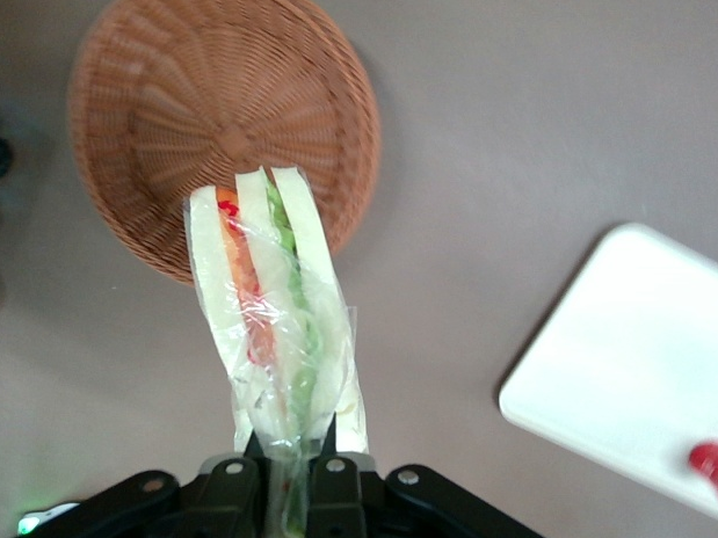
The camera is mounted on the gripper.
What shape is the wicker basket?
Round, like a shallow bowl

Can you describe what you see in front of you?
My black gripper is at the bottom of the view, with a sandwich in clear plastic wrap at its jaws. Beyond it, a round brown wicker basket sits on a plain grey surface. To the right is a white flat object with rounded corners, with something red at its edge.

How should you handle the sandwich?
Grip it gently to avoid squashing it

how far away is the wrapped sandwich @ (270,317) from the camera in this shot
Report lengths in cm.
13.9 centimeters

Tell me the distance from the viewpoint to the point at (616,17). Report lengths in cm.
42.4 centimeters

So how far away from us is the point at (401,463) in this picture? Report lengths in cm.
58.2 centimeters

